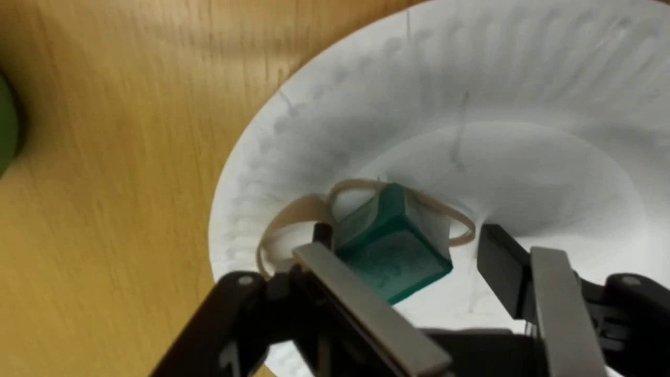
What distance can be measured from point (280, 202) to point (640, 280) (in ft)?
0.413

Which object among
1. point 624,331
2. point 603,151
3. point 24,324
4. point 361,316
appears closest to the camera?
point 361,316

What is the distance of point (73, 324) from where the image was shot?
0.229 metres

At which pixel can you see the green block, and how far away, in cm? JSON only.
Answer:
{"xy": [392, 256], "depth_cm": 13.4}

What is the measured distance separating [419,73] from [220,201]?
93 millimetres

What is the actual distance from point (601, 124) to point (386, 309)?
4.19 inches

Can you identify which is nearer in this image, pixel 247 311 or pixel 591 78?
pixel 247 311

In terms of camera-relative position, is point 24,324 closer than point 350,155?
No

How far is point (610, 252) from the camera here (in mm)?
164

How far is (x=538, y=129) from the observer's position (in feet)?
0.457

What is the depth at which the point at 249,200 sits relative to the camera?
0.527 ft

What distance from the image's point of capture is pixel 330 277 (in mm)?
108

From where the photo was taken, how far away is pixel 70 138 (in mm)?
166

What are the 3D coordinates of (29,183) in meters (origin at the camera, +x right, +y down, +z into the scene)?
(-0.145, -0.003, 0.181)

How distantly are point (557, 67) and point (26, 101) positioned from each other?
8.02 inches

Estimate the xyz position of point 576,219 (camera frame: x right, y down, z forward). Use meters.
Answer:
(0.098, 0.012, 0.158)

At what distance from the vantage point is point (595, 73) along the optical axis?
0.127 m

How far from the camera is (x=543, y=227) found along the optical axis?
0.161 meters
